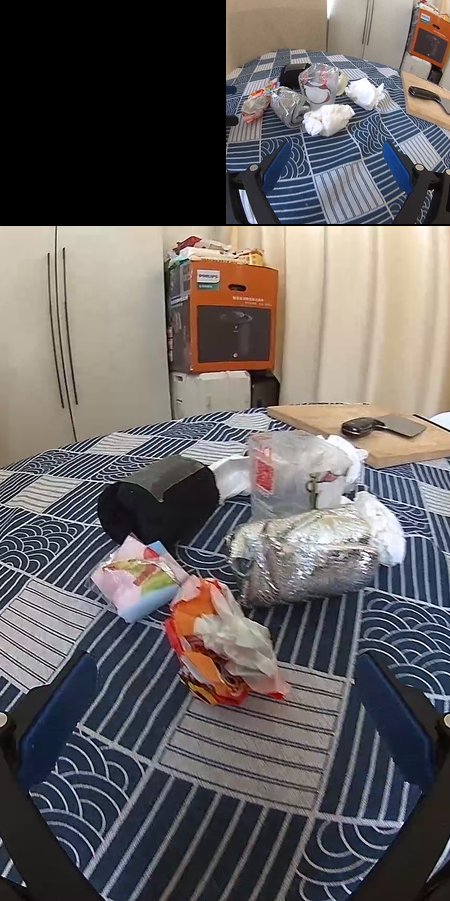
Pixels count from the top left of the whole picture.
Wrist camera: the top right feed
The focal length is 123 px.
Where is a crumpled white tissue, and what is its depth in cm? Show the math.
Pixel: (327, 119)
Endpoints: (323, 105), (335, 133)
Apparent span = √((335 - 323)² + (133 - 105)²) = 30 px
Actual span ≈ 4.5 cm
Distance = focal length × actual span / apparent span = 123 × 4.5 / 30 = 18.4 cm
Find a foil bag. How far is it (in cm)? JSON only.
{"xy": [290, 105], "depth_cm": 16.9}
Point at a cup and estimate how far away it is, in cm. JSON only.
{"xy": [319, 87], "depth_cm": 18.5}
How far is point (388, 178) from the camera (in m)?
0.141
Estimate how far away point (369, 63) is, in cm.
45.5
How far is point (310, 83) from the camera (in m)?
0.182
